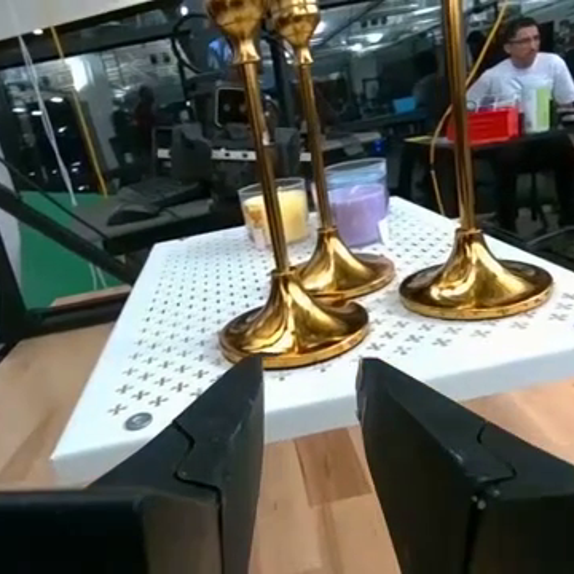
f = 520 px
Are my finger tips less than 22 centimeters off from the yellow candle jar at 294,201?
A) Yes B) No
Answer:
B
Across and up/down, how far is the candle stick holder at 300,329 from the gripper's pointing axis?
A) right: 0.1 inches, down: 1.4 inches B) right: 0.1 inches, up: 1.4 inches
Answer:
A
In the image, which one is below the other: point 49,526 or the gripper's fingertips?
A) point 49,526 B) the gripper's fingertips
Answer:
A
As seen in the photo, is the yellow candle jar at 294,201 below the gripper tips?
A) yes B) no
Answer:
B
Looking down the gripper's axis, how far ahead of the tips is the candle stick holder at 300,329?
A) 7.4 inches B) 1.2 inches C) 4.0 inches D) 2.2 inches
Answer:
C
